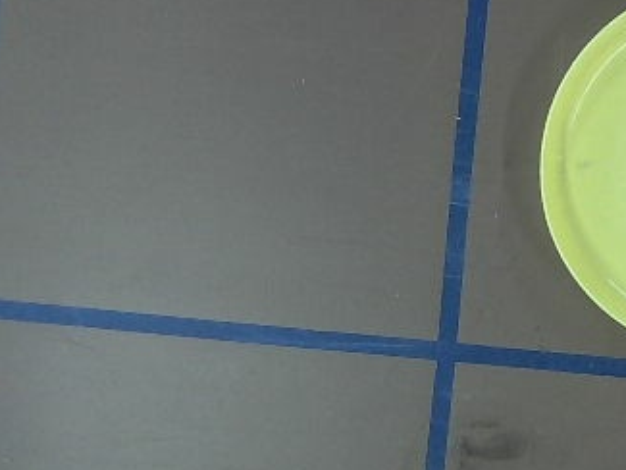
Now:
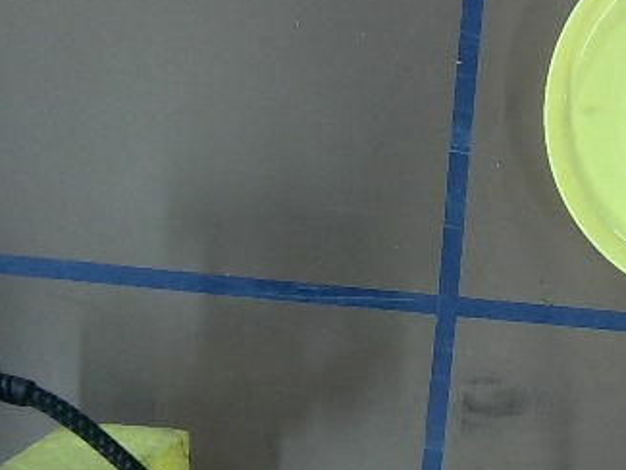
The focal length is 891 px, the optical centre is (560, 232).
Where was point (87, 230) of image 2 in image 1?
[99, 278]
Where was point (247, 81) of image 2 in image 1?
[255, 136]
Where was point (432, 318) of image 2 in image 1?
[432, 364]
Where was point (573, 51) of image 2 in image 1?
[568, 108]
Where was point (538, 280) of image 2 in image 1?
[534, 327]
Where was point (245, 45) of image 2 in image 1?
[254, 101]
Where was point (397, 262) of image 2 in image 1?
[398, 310]
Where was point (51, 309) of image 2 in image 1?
[62, 354]
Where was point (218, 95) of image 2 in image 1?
[227, 149]
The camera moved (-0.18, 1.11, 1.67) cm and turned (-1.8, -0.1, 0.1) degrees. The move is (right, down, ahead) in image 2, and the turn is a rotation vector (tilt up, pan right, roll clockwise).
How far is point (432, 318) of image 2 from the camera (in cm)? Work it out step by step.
Match in image 1: (432, 364)
Lens distortion: small
Without the rotation = (432, 364) rotated by (1.8, 0.1, -0.1) degrees = (434, 336)
Disparity in y = 336 - 318 = 18 px
Pixels from centre = 336 - 232 = 104 px
Depth = (focal length * move down - pixels from centre * move ahead) / disparity = (891 * 1.11 - 104 * 1.67) / 18 = (989.01 - 173.68) / 18 = 815.33 / 18 = 45.3 cm
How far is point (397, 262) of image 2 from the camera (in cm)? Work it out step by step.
Match in image 1: (398, 310)
Lens distortion: small
Without the rotation = (398, 310) rotated by (1.8, 0.1, -0.1) degrees = (400, 282)
Disparity in y = 282 - 262 = 20 px
Pixels from centre = 282 - 232 = 50 px
Depth = (focal length * move down - pixels from centre * move ahead) / disparity = (891 * 1.11 - 50 * 1.67) / 20 = (989.01 - 83.5) / 20 = 905.51 / 20 = 45.3 cm
